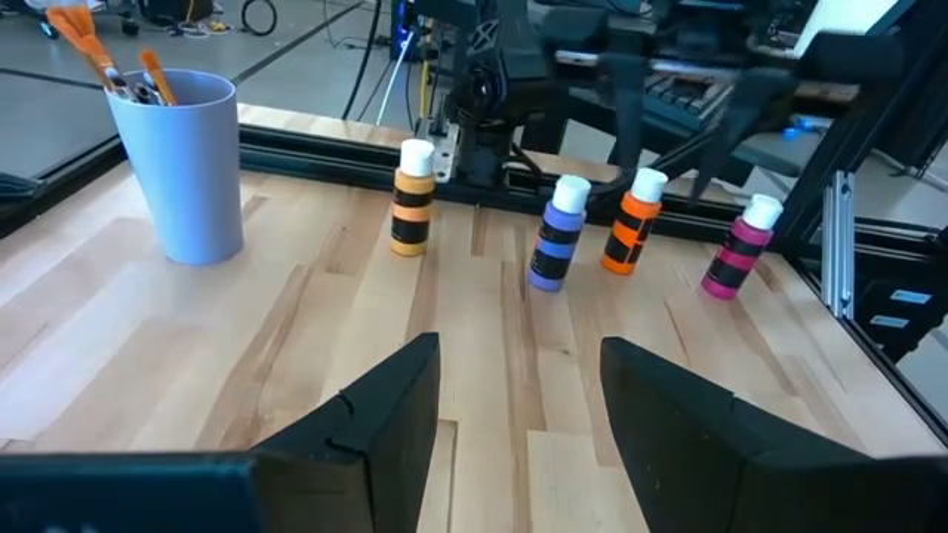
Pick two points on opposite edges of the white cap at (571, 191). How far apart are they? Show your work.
True size ~ 2.9 cm
Edges: (565, 212), (576, 177)
Size in the image = sqrt((576 - 565)**2 + (212 - 177)**2) = 37 px
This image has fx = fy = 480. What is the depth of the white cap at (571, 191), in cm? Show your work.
Distance = focal length * true size / size in the image = 480 * 2.9 / 37 = 37.6 cm
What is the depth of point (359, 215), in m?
0.471
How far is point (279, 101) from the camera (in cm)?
277.4
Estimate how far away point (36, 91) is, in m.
2.436
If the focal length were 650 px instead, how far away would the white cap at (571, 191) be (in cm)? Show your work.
Distance = focal length * true size / size in the image = 650 * 2.9 / 37 = 50.9 cm
